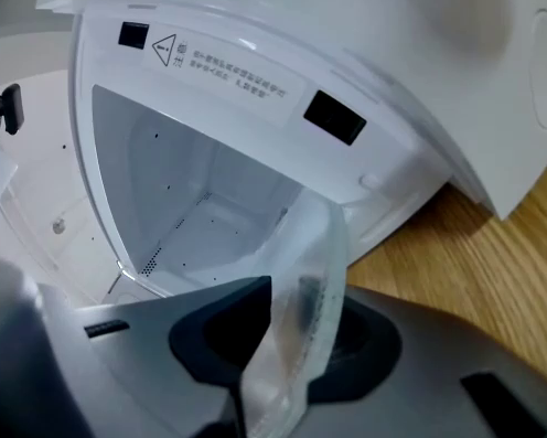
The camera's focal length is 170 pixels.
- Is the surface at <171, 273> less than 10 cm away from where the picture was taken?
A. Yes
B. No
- B. No
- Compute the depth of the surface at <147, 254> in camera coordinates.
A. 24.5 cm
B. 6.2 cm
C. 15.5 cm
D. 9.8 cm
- A. 24.5 cm
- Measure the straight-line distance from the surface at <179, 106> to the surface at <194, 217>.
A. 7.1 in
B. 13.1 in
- B. 13.1 in
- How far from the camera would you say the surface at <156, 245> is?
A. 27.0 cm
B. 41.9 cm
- A. 27.0 cm
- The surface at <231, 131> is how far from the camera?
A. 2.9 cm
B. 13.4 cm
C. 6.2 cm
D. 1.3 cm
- C. 6.2 cm
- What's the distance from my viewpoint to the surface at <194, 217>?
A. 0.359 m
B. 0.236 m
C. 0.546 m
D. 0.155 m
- A. 0.359 m
